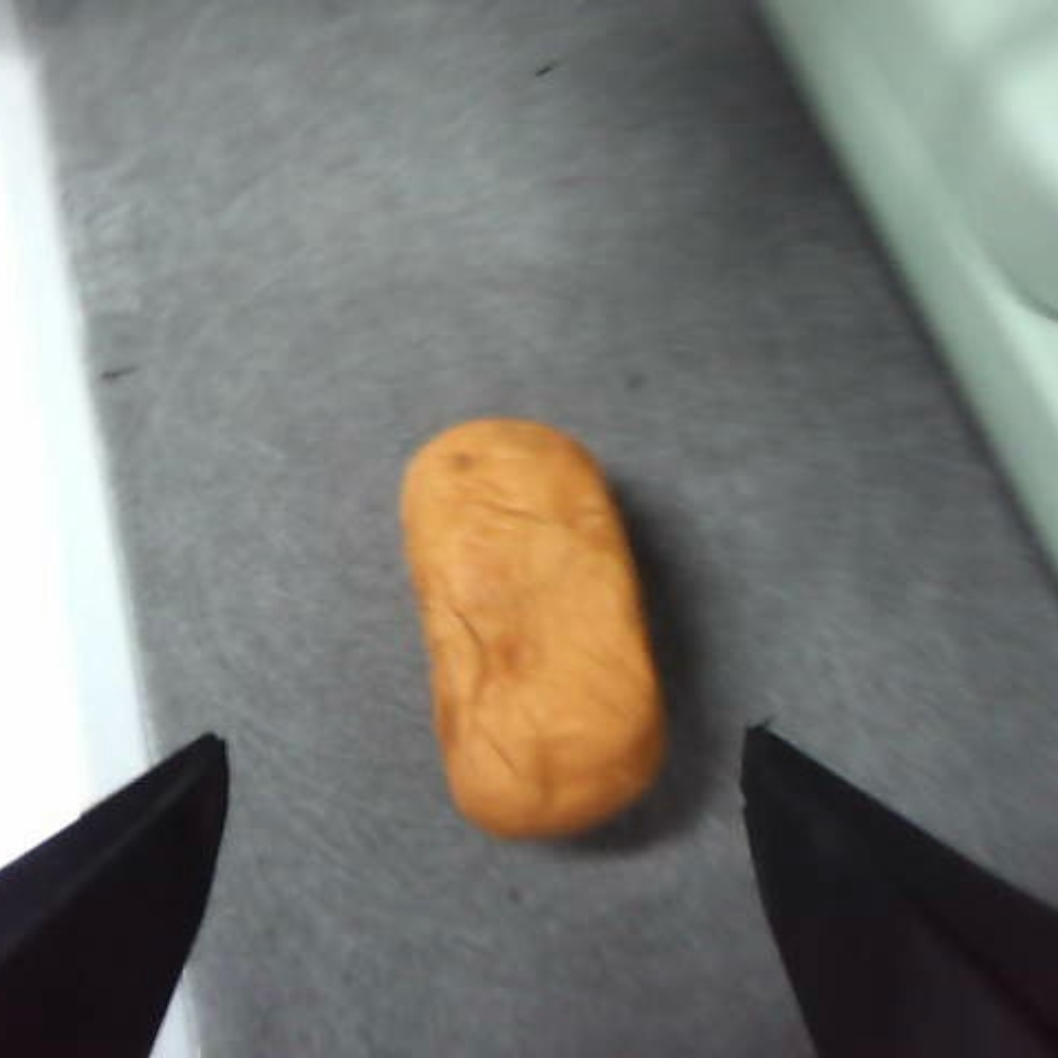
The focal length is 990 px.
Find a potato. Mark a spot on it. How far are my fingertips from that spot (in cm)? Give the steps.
Where the fingertips would meet: at (490, 763), depth: about 12.3 cm
Potato: at (549, 721), depth: about 18.7 cm
Ahead = object depth - fingertip depth = 18.7 - 12.3 = 6.4 cm
Right of the fingertips: about 1.2 cm
Down from the fingertips: about 0.7 cm
Distance = sqrt(ahead^2 + right^2 + down^2) = sqrt(6.4^2 + 1.2^2 + 0.7^2) = 6.5 cm
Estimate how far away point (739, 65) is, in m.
0.300
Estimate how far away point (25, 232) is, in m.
0.296
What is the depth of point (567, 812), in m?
0.186
